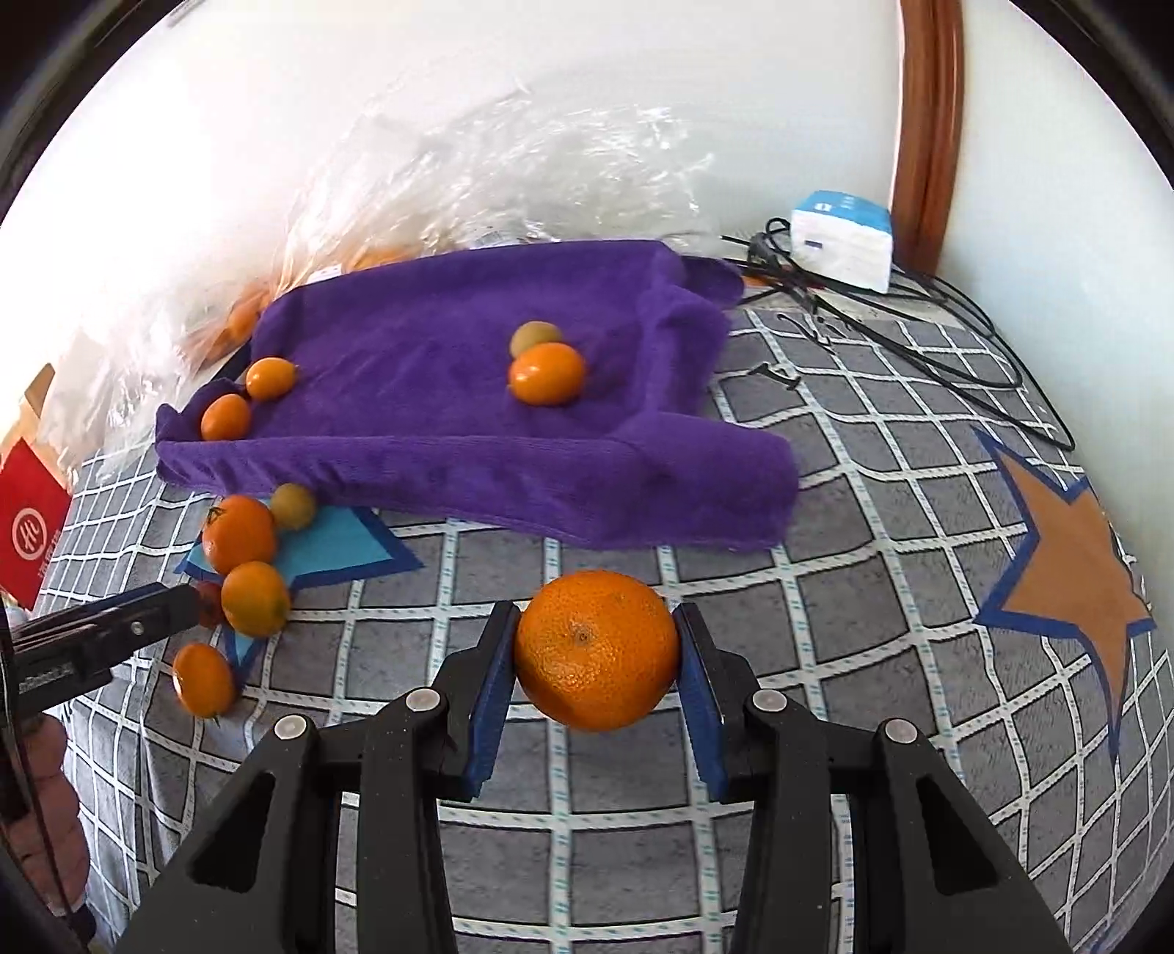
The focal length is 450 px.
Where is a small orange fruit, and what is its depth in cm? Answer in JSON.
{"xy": [548, 372], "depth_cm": 20.1}
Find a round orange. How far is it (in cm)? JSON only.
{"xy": [596, 643], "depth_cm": 9.5}
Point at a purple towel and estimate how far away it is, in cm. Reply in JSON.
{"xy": [401, 412], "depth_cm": 22.8}
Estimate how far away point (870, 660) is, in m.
0.126
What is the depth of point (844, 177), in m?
0.356
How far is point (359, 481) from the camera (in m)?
0.179
